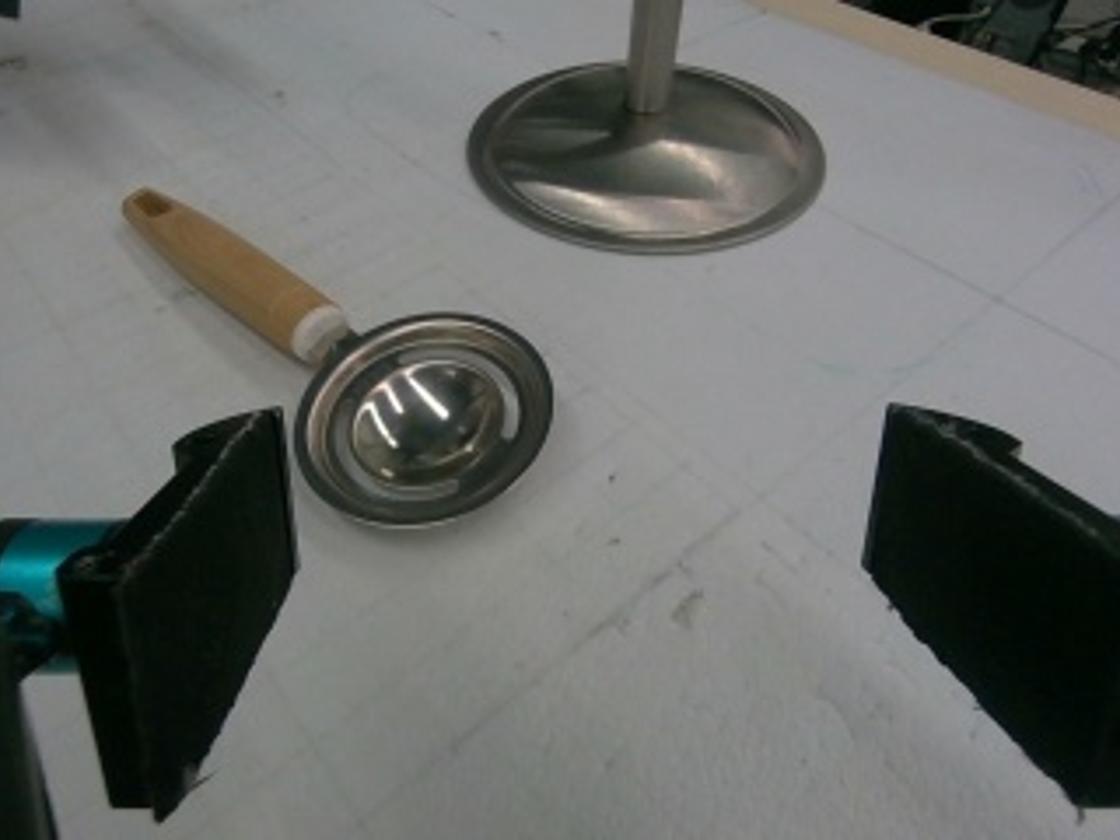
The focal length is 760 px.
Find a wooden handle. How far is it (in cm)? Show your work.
Position in the image: (229, 271)
Edges: (213, 297), (250, 246)
Span in the image = √((250 - 213)² + (297 - 246)²) = 63 px
True span ≈ 2.1 cm
Depth = focal length × true span / span in the image = 760 × 2.1 / 63 = 25.3 cm
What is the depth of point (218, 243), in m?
0.26
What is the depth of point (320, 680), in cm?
17.3
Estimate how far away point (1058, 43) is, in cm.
166.4
